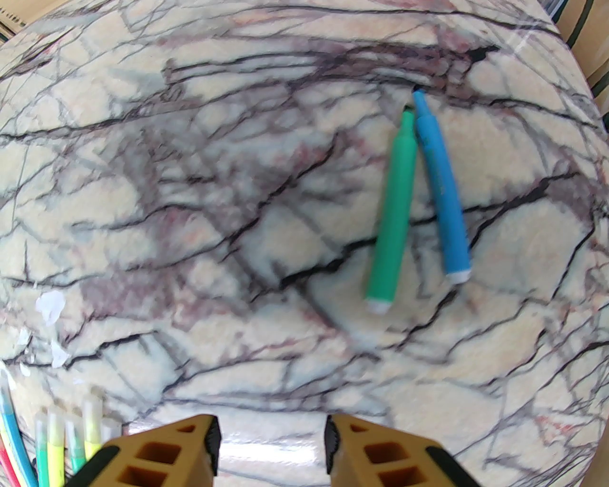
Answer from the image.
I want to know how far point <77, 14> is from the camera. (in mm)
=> about 232 millimetres
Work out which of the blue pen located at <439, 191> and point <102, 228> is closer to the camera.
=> the blue pen located at <439, 191>
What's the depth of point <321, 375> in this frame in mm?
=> about 163 millimetres
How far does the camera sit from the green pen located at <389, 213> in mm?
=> about 159 millimetres
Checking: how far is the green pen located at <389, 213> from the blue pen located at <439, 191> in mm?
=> about 34 millimetres
